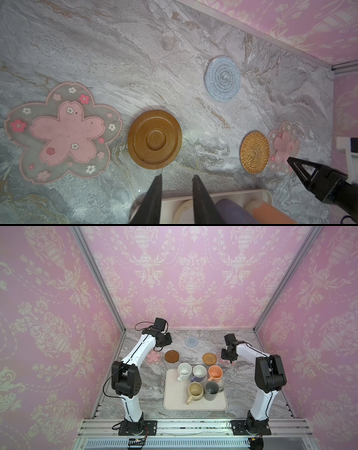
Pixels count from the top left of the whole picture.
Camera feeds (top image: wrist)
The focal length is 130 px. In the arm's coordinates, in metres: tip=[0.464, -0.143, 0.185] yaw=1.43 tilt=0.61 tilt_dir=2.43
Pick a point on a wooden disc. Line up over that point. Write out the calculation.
Wooden disc: pixel (154, 139)
Going straight down, the gripper lands at: (146, 141)
Gap right in the picture ≈ 0.015 m
Gap up in the picture ≈ 0.002 m
Picture right, in the arm's axes = (cos(yaw), sin(yaw)) = (cos(1.43), sin(1.43)) = (0.140, 0.990)
Picture up, in the arm's axes = (-sin(yaw), cos(yaw)) = (-0.990, 0.140)
Move = gap right · picture right + gap up · picture up = 0.015 · (0.140, 0.990) + 0.002 · (-0.990, 0.140) = (0.000, 0.015) m
Target = tip + move = (0.464, -0.143) + (0.000, 0.015) = (0.464, -0.128) m
Distance to move = √(0.000² + 0.015²) = 0.015 m
Lined up already (within 0.02 m)? 0.015 < 0.02, so yes
